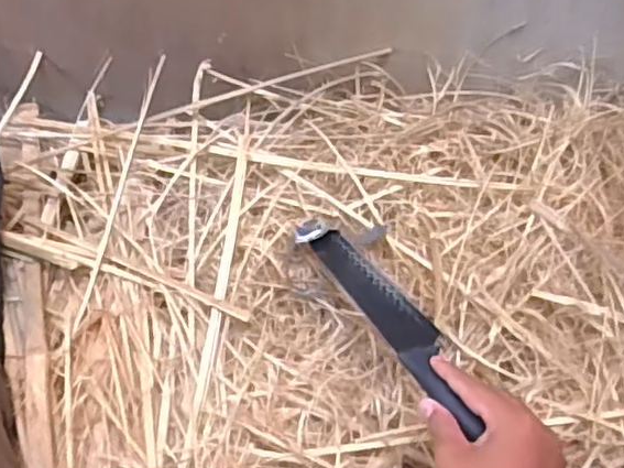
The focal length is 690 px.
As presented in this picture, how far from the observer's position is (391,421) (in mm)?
654

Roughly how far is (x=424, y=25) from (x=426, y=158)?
144 mm

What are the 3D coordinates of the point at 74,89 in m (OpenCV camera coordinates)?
(-0.315, -0.191, 0.884)

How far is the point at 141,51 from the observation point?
2.691 ft

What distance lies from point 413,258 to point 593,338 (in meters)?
0.178

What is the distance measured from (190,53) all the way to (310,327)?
35.7 centimetres

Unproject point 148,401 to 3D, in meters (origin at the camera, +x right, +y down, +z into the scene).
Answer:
(-0.158, 0.160, 0.656)

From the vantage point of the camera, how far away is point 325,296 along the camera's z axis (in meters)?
0.712

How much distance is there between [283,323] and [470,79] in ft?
1.139

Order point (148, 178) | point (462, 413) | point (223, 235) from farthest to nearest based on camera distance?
point (148, 178) → point (223, 235) → point (462, 413)

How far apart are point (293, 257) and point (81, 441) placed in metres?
0.275

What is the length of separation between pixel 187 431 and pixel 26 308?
0.221 m

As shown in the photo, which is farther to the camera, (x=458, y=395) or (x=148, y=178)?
(x=148, y=178)

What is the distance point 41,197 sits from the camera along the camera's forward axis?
2.585ft

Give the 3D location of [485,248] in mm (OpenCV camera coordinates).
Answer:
(173, 14, 713)

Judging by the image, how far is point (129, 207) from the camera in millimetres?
777

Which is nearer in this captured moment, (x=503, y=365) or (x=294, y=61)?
(x=503, y=365)

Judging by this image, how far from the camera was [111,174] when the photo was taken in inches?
31.63

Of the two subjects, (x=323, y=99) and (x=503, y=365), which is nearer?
(x=503, y=365)

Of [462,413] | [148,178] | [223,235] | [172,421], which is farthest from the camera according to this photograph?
[148,178]

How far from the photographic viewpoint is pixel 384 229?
71.2cm

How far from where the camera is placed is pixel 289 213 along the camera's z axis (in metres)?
0.725

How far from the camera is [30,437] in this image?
62.1 cm
